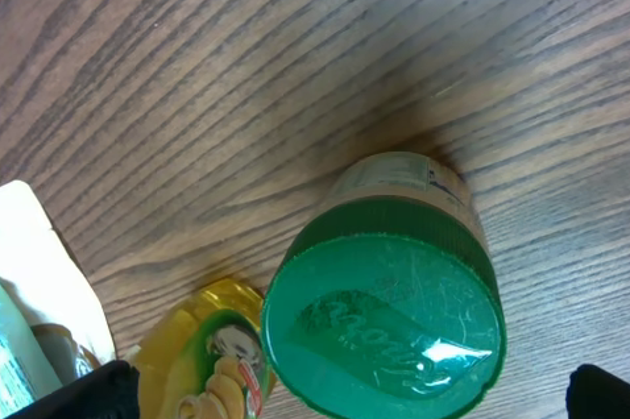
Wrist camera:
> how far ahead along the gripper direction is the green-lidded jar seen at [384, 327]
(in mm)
19 mm.
